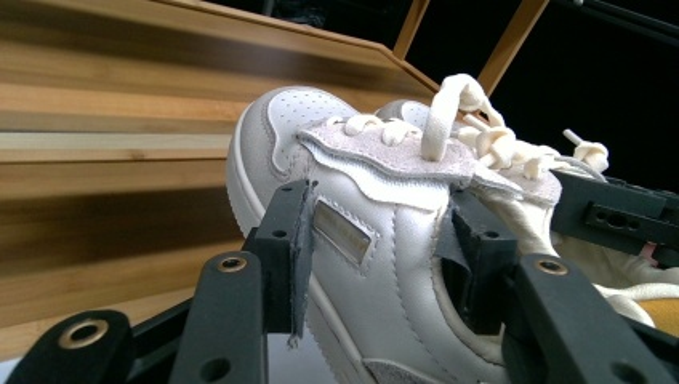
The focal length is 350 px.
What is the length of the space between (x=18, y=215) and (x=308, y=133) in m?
0.330

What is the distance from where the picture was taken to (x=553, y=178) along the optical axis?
12.2 centimetres

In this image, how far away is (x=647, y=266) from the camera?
0.140 m

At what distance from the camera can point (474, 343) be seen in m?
0.077

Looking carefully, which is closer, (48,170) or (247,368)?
(247,368)

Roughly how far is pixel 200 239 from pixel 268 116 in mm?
254

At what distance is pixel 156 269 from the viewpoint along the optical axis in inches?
12.18

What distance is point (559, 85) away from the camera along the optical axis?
40.84 inches

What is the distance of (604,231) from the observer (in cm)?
12.9

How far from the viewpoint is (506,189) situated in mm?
102

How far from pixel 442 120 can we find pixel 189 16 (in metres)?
0.304

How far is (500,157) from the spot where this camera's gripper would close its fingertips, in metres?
0.056

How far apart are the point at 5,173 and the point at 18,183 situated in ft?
0.057

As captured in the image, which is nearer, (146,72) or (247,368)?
(247,368)

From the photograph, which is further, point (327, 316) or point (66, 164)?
point (66, 164)

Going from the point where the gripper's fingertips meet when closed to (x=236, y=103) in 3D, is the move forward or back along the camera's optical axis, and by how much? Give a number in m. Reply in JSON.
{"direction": "forward", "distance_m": 0.103}

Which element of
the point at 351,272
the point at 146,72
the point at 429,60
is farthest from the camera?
the point at 429,60

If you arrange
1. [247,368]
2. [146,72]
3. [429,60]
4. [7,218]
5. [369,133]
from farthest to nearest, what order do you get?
1. [429,60]
2. [7,218]
3. [146,72]
4. [369,133]
5. [247,368]

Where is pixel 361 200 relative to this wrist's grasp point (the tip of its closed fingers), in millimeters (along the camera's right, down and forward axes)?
(-4, -5, -20)

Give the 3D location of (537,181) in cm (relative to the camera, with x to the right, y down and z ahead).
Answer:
(6.9, -0.4, 12.1)

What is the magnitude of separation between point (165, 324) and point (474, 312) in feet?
0.210

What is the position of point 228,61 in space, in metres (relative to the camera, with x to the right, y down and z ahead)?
(-0.085, -0.100, 0.264)

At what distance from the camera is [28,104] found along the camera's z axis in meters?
0.146

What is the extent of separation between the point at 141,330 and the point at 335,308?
1.86 inches

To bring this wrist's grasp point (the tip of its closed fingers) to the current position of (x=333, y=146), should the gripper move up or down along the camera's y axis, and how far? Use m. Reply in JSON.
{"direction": "up", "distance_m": 0.021}

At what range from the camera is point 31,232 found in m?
0.294

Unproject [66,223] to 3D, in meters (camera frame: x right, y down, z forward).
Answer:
(-0.247, 0.028, 0.312)
